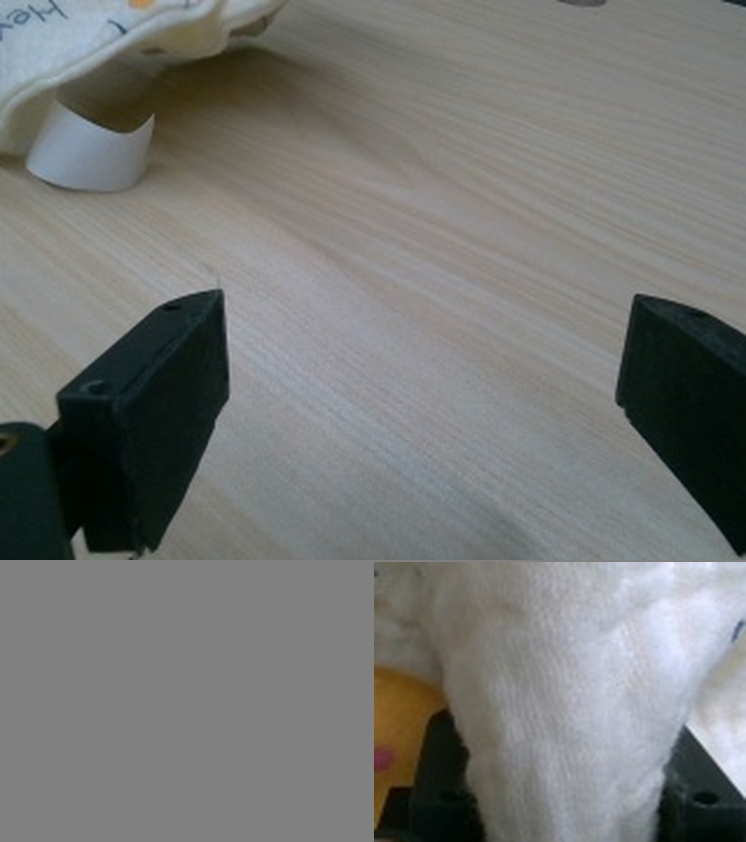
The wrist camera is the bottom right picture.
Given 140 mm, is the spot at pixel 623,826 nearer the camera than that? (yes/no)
Yes.
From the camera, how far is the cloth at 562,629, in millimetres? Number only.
71
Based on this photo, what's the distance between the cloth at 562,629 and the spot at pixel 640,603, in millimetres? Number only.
10
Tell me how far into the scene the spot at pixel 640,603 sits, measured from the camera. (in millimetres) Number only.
74
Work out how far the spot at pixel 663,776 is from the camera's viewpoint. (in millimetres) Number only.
81
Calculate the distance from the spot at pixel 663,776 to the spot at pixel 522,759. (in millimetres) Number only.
20
